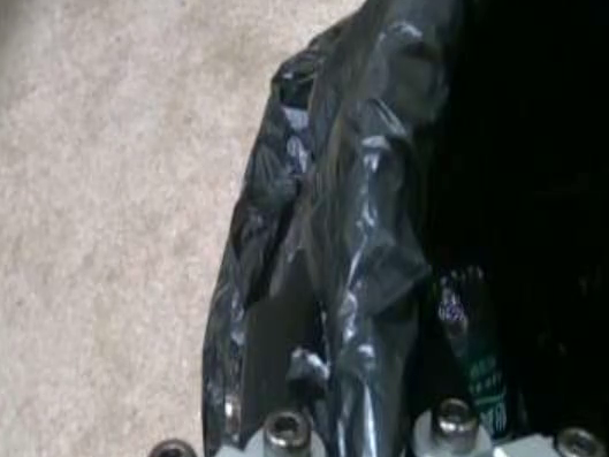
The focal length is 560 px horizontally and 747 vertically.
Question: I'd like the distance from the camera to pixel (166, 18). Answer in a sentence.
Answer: The depth is 698 mm.

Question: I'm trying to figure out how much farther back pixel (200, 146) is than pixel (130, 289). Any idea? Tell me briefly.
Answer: by 79 mm

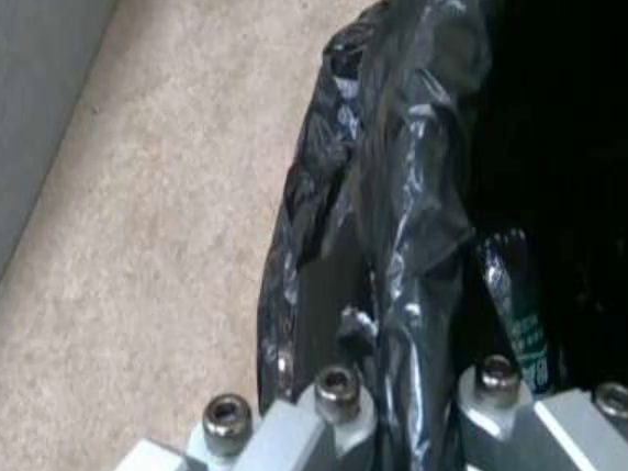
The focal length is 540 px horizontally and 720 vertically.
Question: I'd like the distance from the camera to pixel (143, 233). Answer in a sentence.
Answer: The depth is 595 mm.

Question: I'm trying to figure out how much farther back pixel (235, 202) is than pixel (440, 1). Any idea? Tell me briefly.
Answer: by 473 mm

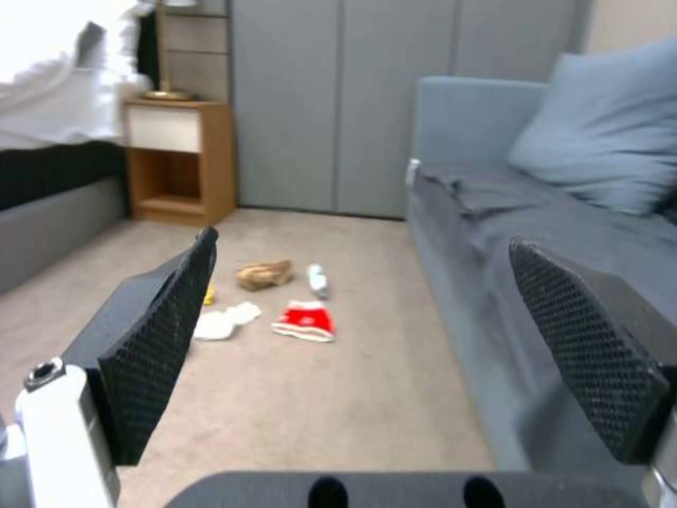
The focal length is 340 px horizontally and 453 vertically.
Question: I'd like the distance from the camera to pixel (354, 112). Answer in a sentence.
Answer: The depth is 1801 mm.

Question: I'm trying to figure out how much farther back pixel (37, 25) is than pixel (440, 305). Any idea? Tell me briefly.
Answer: by 178 mm

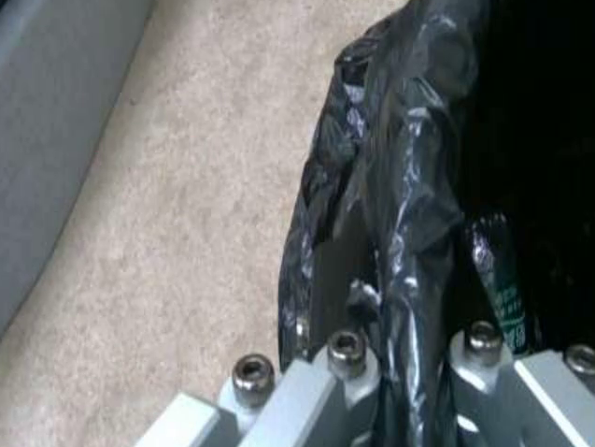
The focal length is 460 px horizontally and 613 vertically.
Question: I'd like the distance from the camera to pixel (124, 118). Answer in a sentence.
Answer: The depth is 733 mm.

